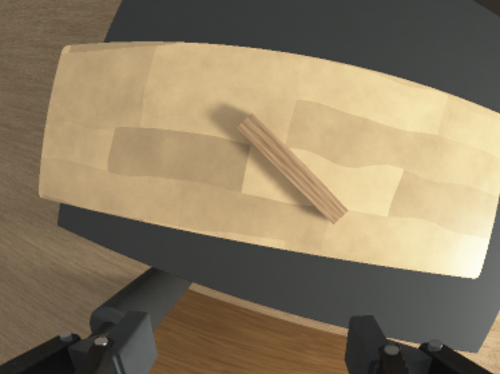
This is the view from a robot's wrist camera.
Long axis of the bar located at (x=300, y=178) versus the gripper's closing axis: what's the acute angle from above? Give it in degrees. 45 degrees.
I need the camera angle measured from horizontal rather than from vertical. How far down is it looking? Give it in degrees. 82 degrees.
